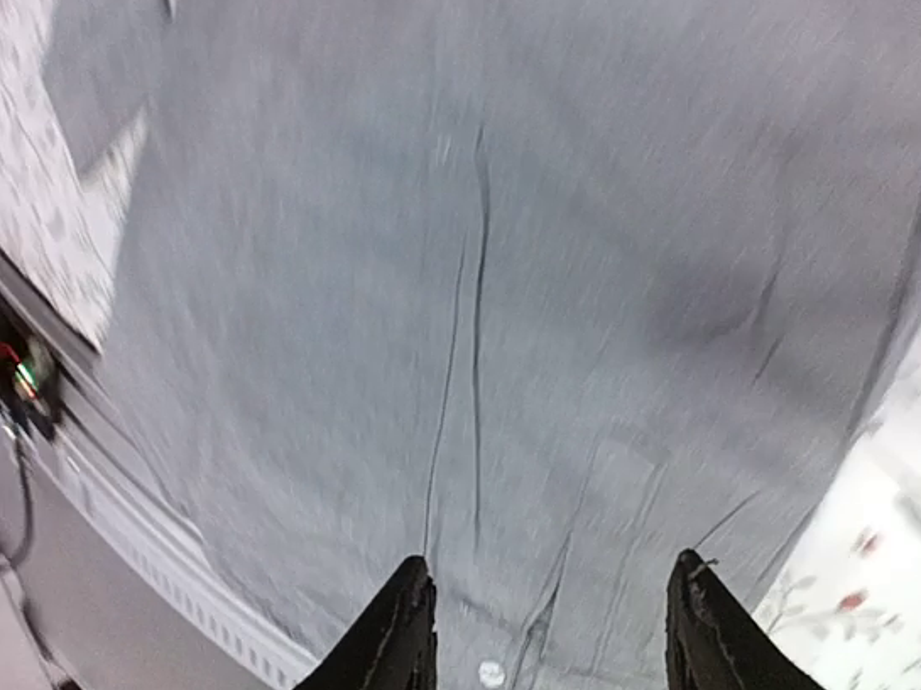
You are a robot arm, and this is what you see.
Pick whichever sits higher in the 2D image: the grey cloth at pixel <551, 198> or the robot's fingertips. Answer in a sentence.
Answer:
In the 2D image, the grey cloth at pixel <551, 198> appears higher than the robot's fingertips.
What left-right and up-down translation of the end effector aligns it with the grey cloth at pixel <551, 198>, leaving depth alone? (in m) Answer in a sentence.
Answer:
Translate 0.002 m to the right and 0.035 m up.
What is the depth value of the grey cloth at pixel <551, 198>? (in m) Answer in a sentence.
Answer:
Its depth is about 0.181 m.
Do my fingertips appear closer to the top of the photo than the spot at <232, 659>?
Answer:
Yes.
